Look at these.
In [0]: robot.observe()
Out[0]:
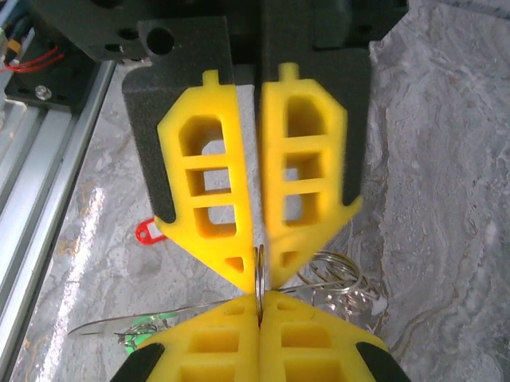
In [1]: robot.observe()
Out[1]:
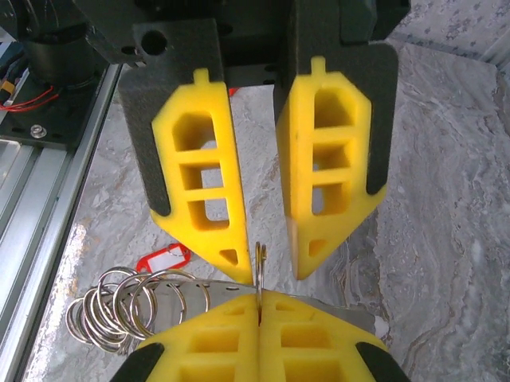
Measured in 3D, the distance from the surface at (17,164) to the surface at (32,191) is 35 mm.
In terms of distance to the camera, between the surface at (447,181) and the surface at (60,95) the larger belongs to the surface at (447,181).
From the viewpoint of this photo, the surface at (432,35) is 650 mm away.
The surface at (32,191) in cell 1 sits 283 mm from the camera.
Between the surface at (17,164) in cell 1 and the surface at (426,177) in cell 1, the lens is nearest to the surface at (17,164) in cell 1.
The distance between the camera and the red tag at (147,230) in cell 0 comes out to 275 mm.
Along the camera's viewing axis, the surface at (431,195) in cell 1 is 407 mm out.
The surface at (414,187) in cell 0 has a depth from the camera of 362 mm.
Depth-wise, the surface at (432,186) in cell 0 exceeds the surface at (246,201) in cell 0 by 288 mm.
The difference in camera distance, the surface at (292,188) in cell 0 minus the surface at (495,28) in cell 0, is -472 mm.
